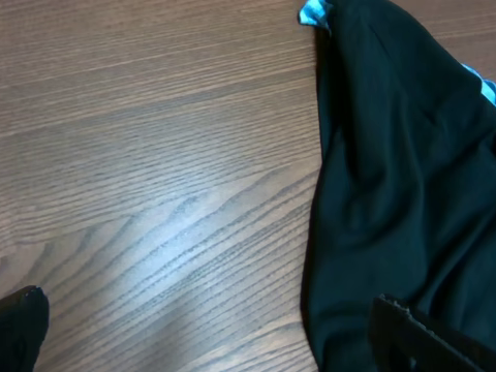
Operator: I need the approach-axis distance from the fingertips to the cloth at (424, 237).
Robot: 19.7 cm forward.
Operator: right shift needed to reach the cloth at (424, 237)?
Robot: Yes.
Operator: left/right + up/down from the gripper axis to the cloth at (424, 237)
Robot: 20.6 cm right and 11.3 cm down.
